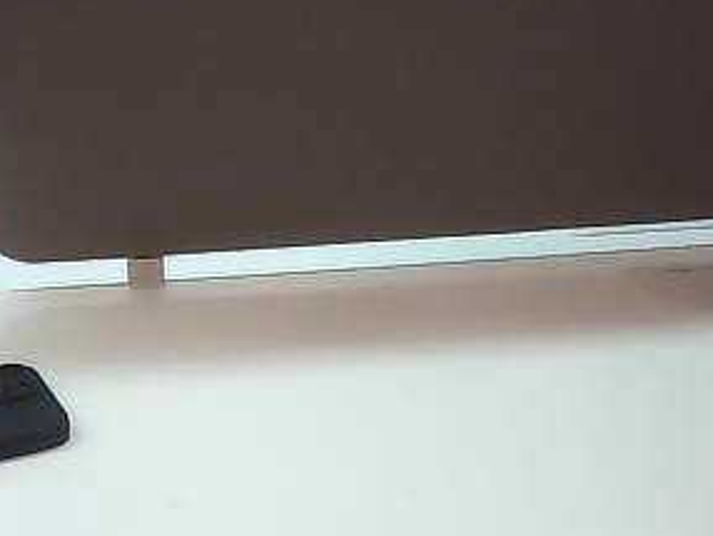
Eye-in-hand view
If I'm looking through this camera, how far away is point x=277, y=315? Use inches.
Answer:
25.9 in
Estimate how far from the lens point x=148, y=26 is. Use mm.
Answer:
637 mm
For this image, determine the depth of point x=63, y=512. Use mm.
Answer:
452 mm
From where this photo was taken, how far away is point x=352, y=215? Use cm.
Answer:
71.1 cm
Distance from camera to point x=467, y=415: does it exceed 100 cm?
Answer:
No
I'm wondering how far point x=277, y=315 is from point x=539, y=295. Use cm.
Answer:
16.0 cm
